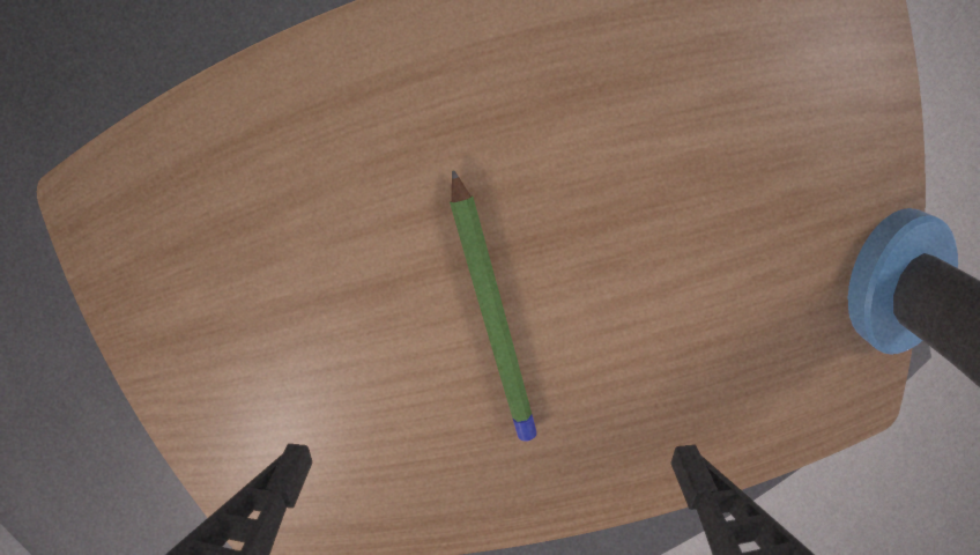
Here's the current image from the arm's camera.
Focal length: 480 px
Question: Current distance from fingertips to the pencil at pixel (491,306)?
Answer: I'd put it at 11.1 cm.

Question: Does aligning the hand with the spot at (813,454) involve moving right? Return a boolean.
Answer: true

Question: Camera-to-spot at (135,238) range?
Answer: 22.8 cm, roughly.

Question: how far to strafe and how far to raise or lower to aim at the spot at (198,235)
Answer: Move the gripper 15.8 cm to the left and 2.6 cm up.

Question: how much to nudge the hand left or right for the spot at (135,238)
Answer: Around 20.7 cm to the left.

